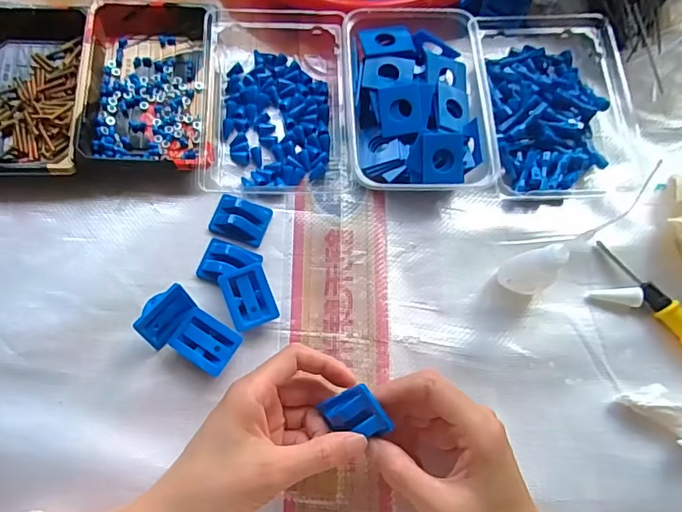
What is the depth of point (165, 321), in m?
0.360
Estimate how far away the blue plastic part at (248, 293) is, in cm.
37.7
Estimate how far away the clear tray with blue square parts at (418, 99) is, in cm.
41.4
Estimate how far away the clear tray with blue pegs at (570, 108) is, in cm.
42.0
